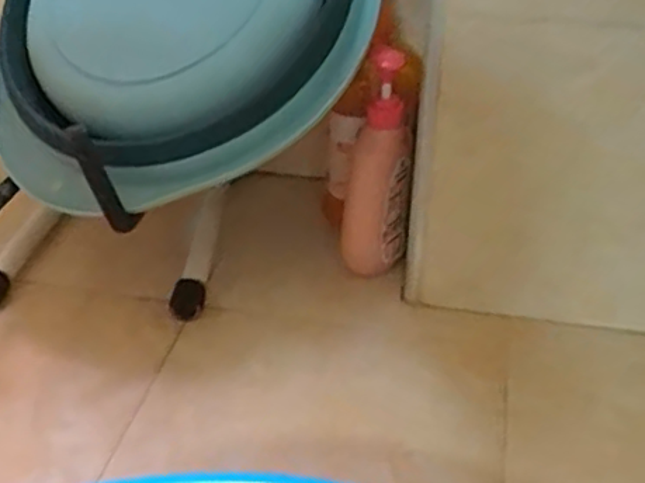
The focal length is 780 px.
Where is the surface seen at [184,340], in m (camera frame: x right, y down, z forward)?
(-0.131, 0.094, 0.739)

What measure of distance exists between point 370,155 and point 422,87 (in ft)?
0.415

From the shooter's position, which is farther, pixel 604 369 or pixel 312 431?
pixel 604 369

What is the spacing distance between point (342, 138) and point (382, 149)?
3.23 inches

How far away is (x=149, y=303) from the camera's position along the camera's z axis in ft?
2.495

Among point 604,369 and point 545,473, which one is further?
point 604,369

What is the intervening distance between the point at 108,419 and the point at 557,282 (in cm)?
45.3

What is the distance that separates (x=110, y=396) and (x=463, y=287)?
34.3 cm

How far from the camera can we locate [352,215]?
32.60 inches

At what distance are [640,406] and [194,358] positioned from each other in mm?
393

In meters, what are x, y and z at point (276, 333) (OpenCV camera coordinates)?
(-0.044, 0.087, 0.740)

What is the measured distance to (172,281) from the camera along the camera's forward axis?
0.771 metres

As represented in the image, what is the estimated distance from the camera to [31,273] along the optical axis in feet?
2.664

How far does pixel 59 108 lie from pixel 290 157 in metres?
0.329

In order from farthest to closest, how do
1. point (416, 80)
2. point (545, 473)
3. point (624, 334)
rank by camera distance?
point (624, 334) > point (416, 80) > point (545, 473)

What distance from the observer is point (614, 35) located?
1.949ft

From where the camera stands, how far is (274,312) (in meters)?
0.771

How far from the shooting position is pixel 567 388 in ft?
2.323

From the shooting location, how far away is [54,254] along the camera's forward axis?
2.691 ft

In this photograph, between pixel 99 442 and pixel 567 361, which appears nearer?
pixel 99 442

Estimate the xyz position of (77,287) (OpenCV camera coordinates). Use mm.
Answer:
(-250, 47, 794)

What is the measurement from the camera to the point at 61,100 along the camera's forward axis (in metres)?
0.695

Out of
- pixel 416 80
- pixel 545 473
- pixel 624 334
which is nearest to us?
pixel 545 473
